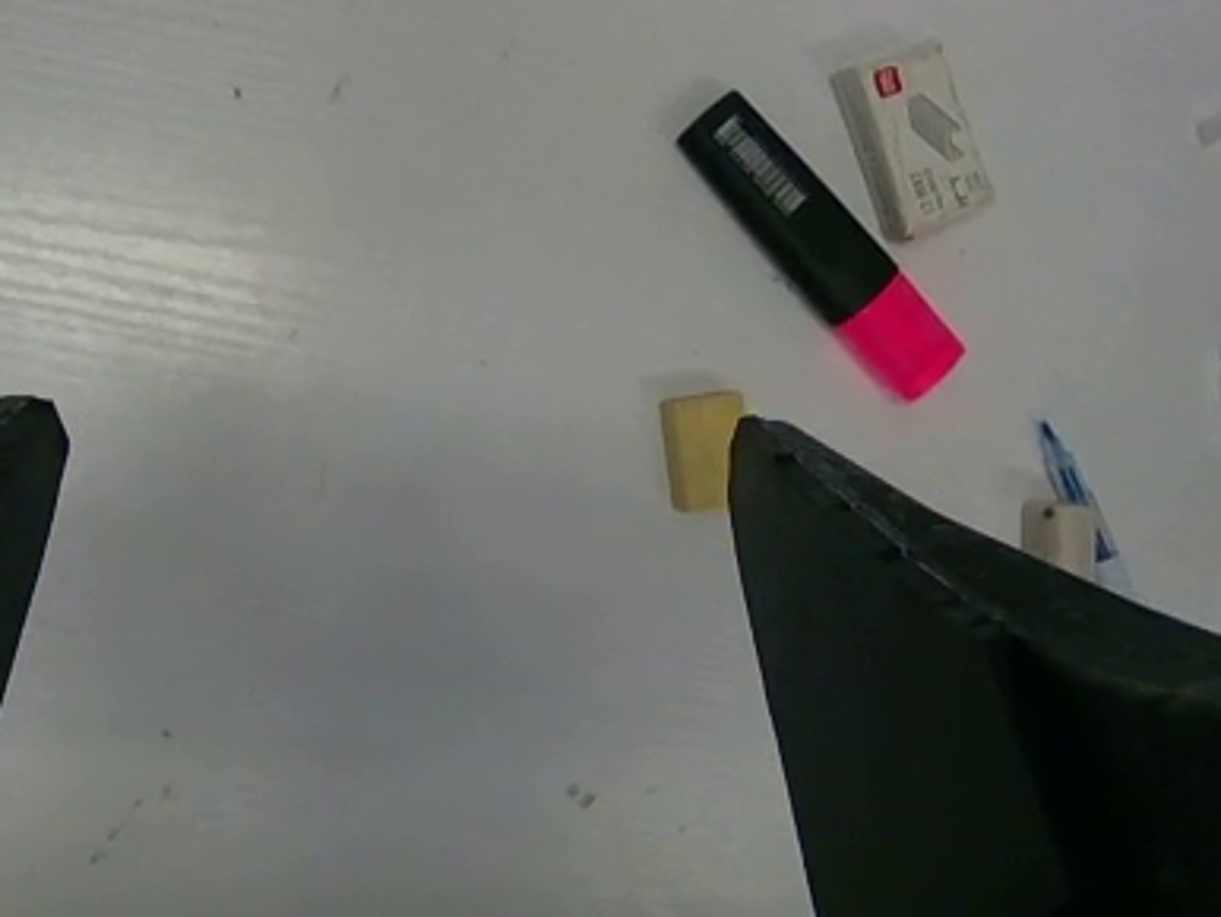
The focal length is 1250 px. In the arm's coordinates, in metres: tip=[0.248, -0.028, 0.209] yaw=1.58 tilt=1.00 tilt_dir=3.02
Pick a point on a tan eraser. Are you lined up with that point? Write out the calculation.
Tan eraser: at (700, 425)
Going straight down, the gripper lands at: (275, 429)
Gap right in the picture ≈ 0.120 m
Gap up in the picture ≈ 0.002 m
Picture right, in the arm's axes = (cos(yaw), sin(yaw)) = (cos(1.58), sin(1.58)) = (-0.009, 1.000)
Picture up, in the arm's axes = (-sin(yaw), cos(yaw)) = (-1.000, -0.009)
Move = gap right × picture right + gap up × picture up = 0.120 × (-0.009, 1.000) + 0.002 × (-1.000, -0.009) = (-0.003, 0.120) m
New position = tip + move = (0.248, -0.028) + (-0.003, 0.120) = (0.245, 0.092) m
Length of the move = √((-0.003)² + 0.120²) = 0.120 m
Lined up (within 0.02 m)? 0.120 ≥ 0.02, so no
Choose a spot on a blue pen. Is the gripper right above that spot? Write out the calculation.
Blue pen: at (1058, 460)
Going straight down, the gripper lands at: (275, 429)
Gap right in the picture ≈ 0.242 m
Gap up in the picture ≈ -0.008 m
Picture right, in the arm's axes = (cos(yaw), sin(yaw)) = (cos(1.58), sin(1.58)) = (-0.009, 1.000)
Picture up, in the arm's axes = (-sin(yaw), cos(yaw)) = (-1.000, -0.009)
Move = gap right × picture right + gap up × picture up = 0.242 × (-0.009, 1.000) + (-0.008) × (-1.000, -0.009) = (0.006, 0.242) m
New position = tip + move = (0.248, -0.028) + (0.006, 0.242) = (0.254, 0.214) m
Length of the move = √(0.006² + 0.242²) = 0.242 m
Lined up (within 0.02 m)? 0.242 ≥ 0.02, so no
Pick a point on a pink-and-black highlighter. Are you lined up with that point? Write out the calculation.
Pink-and-black highlighter: at (763, 181)
Going straight down, the gripper lands at: (275, 429)
Gap right in the picture ≈ 0.138 m
Gap up in the picture ≈ 0.072 m
Picture right, in the arm's axes = (cos(yaw), sin(yaw)) = (cos(1.58), sin(1.58)) = (-0.009, 1.000)
Picture up, in the arm's axes = (-sin(yaw), cos(yaw)) = (-1.000, -0.009)
Move = gap right × picture right + gap up × picture up = 0.138 × (-0.009, 1.000) + 0.072 × (-1.000, -0.009) = (-0.073, 0.137) m
New position = tip + move = (0.248, -0.028) + (-0.073, 0.137) = (0.175, 0.109) m
Length of the move = √((-0.073)² + 0.137²) = 0.155 m
Lined up (within 0.02 m)? 0.155 ≥ 0.02, so no
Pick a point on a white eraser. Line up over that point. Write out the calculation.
White eraser: at (903, 112)
Going straight down, the gripper lands at: (275, 429)
Gap right in the picture ≈ 0.181 m
Gap up in the picture ≈ 0.094 m
Picture right, in the arm's axes = (cos(yaw), sin(yaw)) = (cos(1.58), sin(1.58)) = (-0.009, 1.000)
Picture up, in the arm's axes = (-sin(yaw), cos(yaw)) = (-1.000, -0.009)
Move = gap right × picture right + gap up × picture up = 0.181 × (-0.009, 1.000) + 0.094 × (-1.000, -0.009) = (-0.096, 0.180) m
New position = tip + move = (0.248, -0.028) + (-0.096, 0.180) = (0.152, 0.152) m
Length of the move = √((-0.096)² + 0.180²) = 0.204 m
Lined up before the move (within 0.02 m)? 0.204 ≥ 0.02, so no
